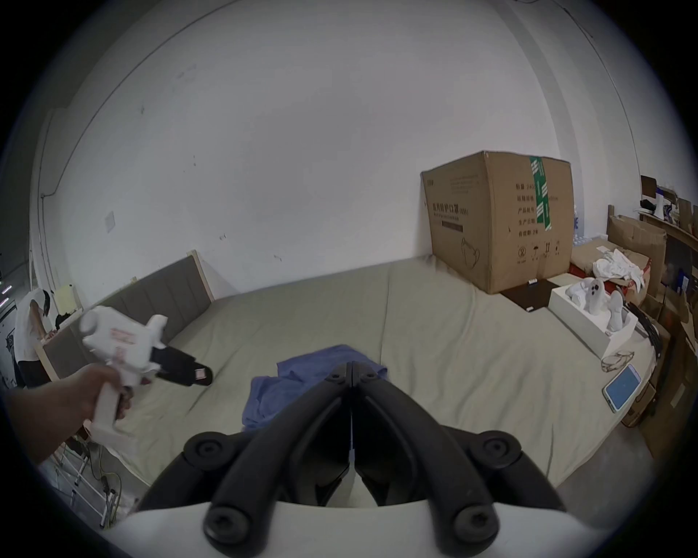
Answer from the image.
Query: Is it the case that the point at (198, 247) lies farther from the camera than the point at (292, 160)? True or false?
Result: true
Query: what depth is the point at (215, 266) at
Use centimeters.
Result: 120.6cm
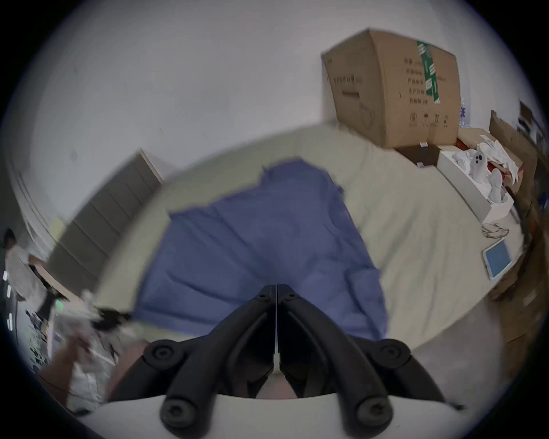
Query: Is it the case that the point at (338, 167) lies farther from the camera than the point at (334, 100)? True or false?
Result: false
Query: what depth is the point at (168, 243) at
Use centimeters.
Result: 49.1cm
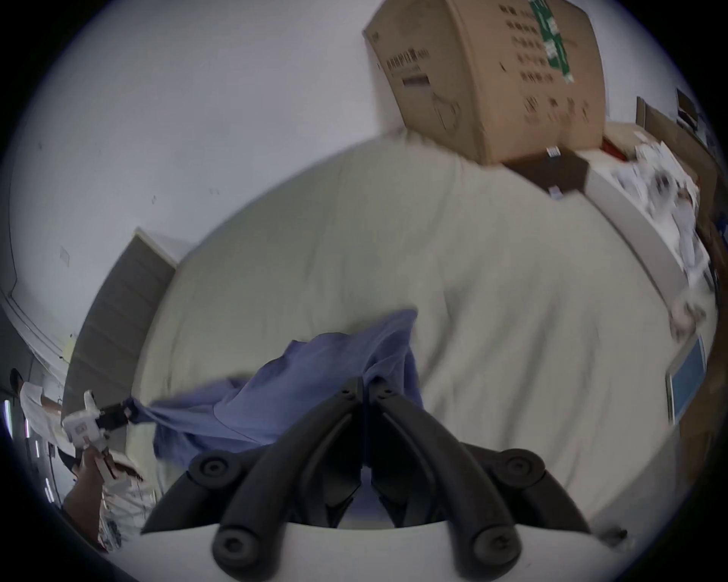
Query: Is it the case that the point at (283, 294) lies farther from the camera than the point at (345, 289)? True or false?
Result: true
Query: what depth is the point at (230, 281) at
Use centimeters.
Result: 49.6cm
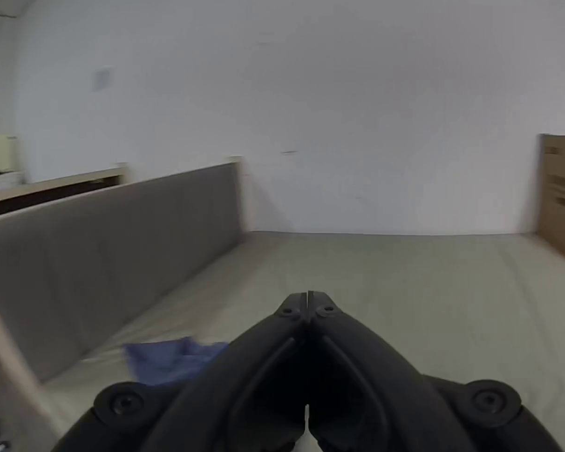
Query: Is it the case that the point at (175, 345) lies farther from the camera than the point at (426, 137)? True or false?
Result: false
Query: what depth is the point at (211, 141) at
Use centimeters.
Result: 130.4cm
